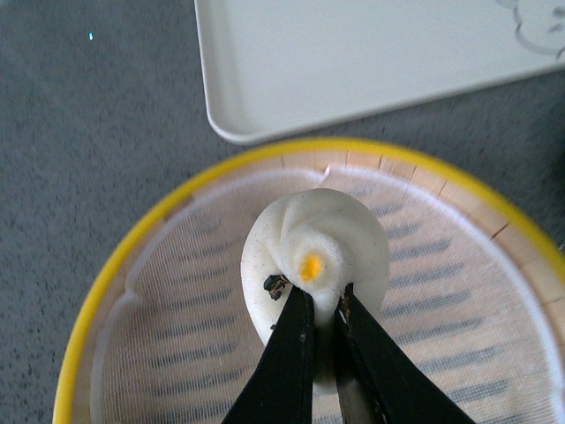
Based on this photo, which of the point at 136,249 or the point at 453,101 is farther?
the point at 453,101

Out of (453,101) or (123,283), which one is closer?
(123,283)

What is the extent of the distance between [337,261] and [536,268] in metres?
0.112

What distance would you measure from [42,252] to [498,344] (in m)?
0.293

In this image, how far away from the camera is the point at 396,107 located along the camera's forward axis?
259 millimetres

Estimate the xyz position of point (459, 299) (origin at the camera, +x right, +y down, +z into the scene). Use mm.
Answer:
(87, 41, 172)

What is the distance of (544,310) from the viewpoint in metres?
0.147

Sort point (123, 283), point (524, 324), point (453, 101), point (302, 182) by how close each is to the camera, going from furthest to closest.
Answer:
point (453, 101)
point (302, 182)
point (123, 283)
point (524, 324)

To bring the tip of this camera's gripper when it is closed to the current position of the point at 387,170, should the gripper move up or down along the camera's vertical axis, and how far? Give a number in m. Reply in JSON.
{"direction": "up", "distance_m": 0.046}

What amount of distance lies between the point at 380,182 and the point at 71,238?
223mm

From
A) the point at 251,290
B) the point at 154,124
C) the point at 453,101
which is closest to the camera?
the point at 251,290

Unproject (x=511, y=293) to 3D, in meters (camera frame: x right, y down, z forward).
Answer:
(0.103, 0.034, 0.157)

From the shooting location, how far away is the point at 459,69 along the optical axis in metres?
0.271

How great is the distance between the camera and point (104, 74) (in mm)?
340

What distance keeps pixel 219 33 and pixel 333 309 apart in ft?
1.097

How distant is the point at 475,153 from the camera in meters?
0.238

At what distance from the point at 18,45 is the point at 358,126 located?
15.14 inches

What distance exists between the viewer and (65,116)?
0.320 m

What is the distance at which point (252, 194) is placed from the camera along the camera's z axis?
0.671 ft

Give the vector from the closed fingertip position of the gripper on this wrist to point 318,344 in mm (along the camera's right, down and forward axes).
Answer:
(-1, 8, -21)

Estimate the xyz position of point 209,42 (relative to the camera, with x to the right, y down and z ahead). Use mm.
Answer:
(-67, -162, 326)

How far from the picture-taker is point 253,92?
0.966 ft

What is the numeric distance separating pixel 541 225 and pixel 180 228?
21.3 centimetres

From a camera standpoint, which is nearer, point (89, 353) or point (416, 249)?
point (89, 353)

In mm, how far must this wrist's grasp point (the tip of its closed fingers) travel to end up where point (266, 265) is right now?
15

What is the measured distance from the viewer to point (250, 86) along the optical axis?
29.9 cm

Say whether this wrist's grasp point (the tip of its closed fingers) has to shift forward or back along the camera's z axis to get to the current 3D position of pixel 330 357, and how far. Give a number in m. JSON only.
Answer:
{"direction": "back", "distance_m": 0.021}
